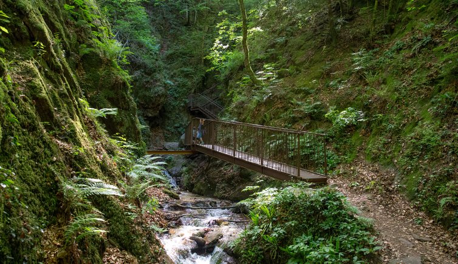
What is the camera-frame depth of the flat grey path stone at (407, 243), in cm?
486.3
